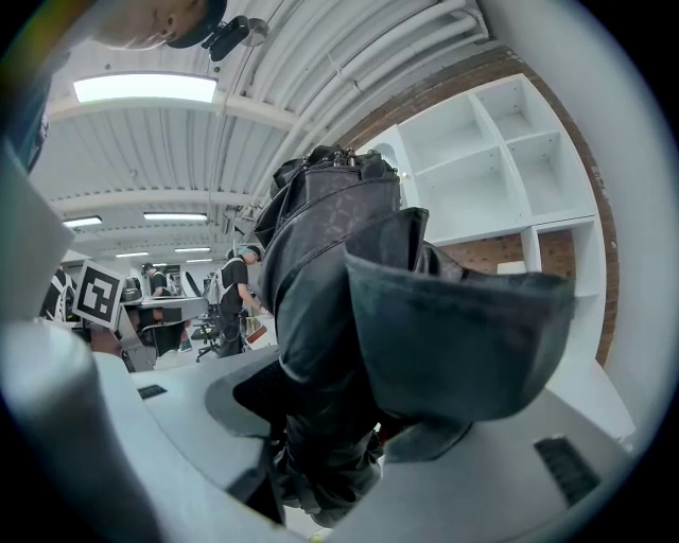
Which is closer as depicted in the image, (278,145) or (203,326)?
(278,145)

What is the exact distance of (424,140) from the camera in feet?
2.315

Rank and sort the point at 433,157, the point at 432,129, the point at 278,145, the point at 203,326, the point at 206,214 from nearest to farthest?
the point at 432,129 → the point at 433,157 → the point at 278,145 → the point at 203,326 → the point at 206,214

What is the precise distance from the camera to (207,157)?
1.511 m

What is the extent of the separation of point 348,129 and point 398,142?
967mm

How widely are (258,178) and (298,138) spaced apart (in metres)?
1.336

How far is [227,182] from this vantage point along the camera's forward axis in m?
2.182

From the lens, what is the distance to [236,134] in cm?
133.7

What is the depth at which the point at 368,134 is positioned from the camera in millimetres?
1118

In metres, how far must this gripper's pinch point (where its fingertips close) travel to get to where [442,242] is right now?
0.700

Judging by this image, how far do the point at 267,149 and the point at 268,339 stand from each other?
2.393 metres

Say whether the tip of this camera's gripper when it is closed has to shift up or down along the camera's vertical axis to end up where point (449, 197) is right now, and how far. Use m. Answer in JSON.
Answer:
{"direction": "up", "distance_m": 0.430}

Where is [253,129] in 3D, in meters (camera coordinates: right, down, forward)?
(-0.990, -1.582, 1.356)

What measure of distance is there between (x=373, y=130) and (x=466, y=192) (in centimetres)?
93.3

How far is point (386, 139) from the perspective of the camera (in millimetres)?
690

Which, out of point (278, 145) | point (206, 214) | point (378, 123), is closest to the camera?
point (378, 123)

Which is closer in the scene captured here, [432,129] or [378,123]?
[432,129]

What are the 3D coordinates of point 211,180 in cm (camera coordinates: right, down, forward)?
(-203.6, -139.7, 196.2)

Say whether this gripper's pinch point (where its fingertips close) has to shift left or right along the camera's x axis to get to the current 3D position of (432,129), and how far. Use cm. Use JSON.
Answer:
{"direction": "right", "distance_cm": 49.7}

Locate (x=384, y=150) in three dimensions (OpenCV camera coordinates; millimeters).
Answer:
(232, -618, 711)

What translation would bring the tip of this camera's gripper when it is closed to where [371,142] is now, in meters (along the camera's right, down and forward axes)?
(0.185, -0.759, 0.650)

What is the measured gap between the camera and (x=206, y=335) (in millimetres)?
2018

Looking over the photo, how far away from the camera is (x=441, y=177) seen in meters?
0.636

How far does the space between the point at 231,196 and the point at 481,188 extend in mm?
3367

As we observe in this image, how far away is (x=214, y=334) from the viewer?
7.062ft

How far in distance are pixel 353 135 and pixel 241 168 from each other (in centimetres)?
176.0

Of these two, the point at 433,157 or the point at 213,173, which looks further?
the point at 213,173
